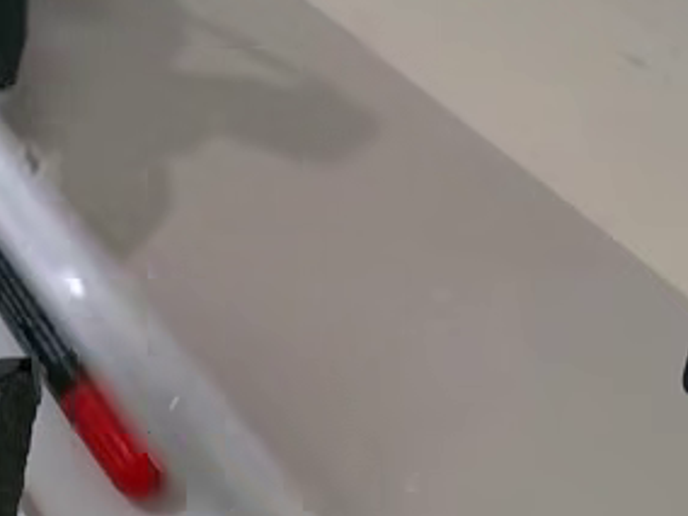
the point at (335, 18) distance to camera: 17.6 in
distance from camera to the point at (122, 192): 12.6 in
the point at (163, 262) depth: 11.9 in
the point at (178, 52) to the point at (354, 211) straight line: 4.2 in
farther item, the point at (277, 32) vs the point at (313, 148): the point at (277, 32)
